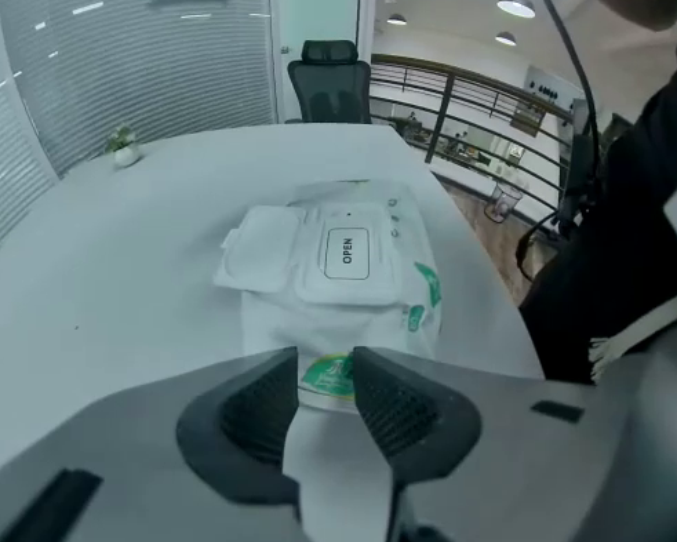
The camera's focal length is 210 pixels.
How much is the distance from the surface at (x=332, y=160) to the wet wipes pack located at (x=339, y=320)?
about 28.1 centimetres

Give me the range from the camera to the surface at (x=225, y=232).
about 19.7 centimetres

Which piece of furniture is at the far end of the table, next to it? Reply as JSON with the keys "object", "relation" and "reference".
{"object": "office chair", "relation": "next to", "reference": "table"}

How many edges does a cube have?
Twelve edges

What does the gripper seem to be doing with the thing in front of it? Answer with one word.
Grasping

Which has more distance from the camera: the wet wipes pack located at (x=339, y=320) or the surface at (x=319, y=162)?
the surface at (x=319, y=162)

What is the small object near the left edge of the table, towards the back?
It is a small green plant in a white pot.

